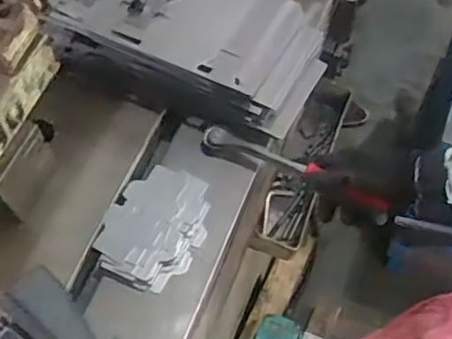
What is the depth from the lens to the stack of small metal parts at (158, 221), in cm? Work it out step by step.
Opposite edges: (195, 176), (133, 287)
True size across the line of sight ≈ 12.9 cm
Apparent size = √((195 - 133)² + (287 - 176)²) = 127 px
Focal length ≈ 600 px
Depth = focal length · true size / apparent size = 600 · 12.9 / 127 = 60.9 cm
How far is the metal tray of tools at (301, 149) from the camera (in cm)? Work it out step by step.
Opposite edges: (329, 82), (271, 256)
True size across the line of sight ≈ 28.9 cm
Apparent size = √((329 - 271)² + (256 - 82)²) = 183 px
Depth = focal length · true size / apparent size = 600 · 28.9 / 183 = 94.8 cm
